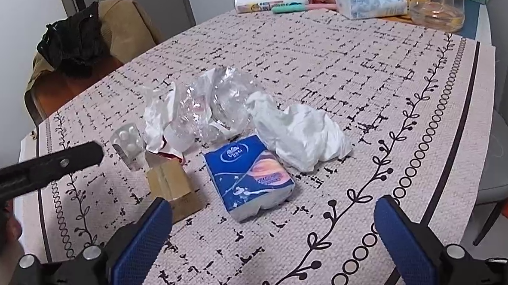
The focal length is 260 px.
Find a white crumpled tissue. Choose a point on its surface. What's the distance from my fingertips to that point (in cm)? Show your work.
Where the fingertips would meet: pixel (274, 196), depth ≈ 12.9 cm
White crumpled tissue: pixel (302, 136), depth ≈ 20.9 cm
Ahead = object depth − fingertip depth = 20.9 − 12.9 = 8.0 cm
Right of the fingertips ≈ 2.3 cm
Down from the fingertips ≈ -2.6 cm
Distance = √(ahead² + right² + down²) = √(8.0² + 2.3² + (-2.6)²) = 8.7 cm
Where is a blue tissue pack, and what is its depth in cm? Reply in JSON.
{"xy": [250, 177], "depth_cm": 19.3}
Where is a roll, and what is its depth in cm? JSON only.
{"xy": [272, 0], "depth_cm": 60.2}
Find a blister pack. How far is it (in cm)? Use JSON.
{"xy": [129, 145], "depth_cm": 25.9}
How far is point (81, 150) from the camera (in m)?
0.16
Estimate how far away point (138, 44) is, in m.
0.71
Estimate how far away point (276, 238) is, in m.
0.17
